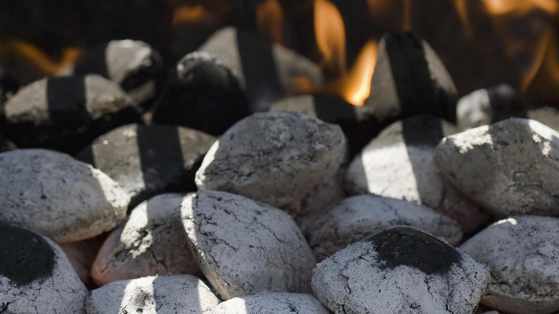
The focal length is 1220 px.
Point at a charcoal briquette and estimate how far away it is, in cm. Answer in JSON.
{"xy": [401, 285], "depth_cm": 35.8}
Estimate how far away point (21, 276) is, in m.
0.368
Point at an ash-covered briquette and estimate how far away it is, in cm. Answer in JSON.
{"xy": [41, 194], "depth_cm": 39.7}
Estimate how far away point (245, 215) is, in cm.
38.5
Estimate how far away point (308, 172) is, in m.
0.406
